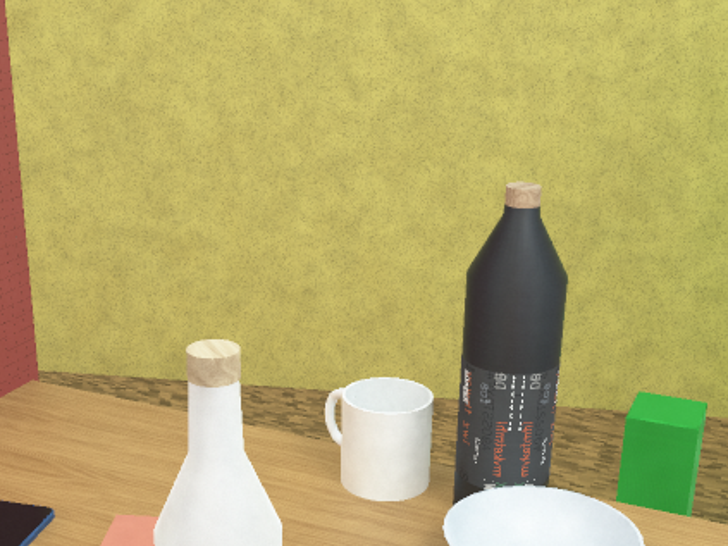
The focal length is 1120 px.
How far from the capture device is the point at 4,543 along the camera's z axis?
960 mm

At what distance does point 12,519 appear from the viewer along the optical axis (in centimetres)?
100.0

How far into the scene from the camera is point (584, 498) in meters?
0.99

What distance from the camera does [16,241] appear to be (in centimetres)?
127.3

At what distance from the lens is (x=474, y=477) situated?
101.9 cm

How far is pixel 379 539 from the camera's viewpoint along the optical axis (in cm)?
100.0

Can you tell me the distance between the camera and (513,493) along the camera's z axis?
3.292ft
